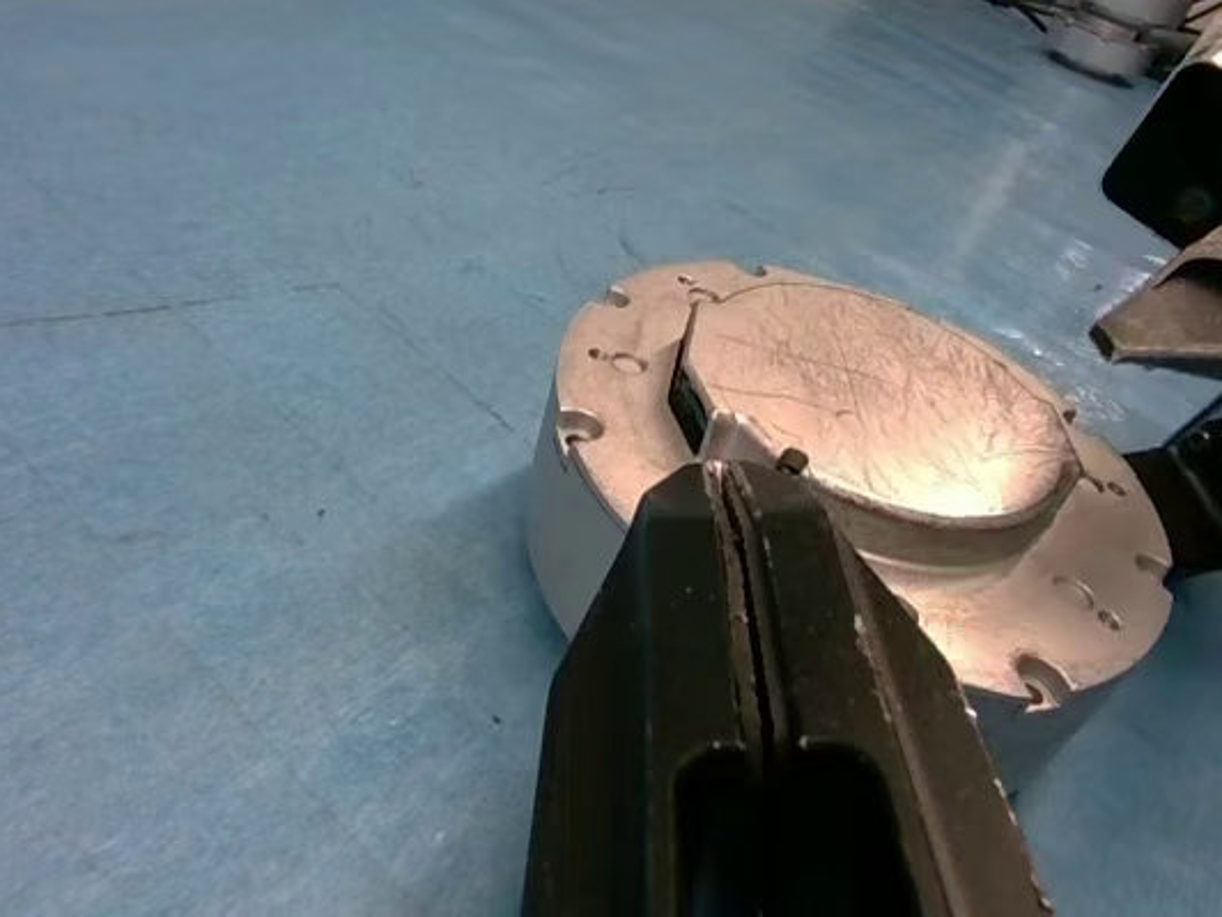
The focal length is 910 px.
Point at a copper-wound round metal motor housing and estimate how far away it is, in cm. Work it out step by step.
Pixel: (1004, 520)
Opposite edges: (549, 402), (1166, 621)
Size in pixels = √((1166 - 549)² + (621 - 402)²) = 655 px
Real size ≈ 8.7 cm
Distance = focal length · real size / size in pixels = 910 · 8.7 / 655 = 12.1 cm
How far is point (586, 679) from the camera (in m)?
0.069
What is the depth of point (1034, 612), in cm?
11.7
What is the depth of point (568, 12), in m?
0.463
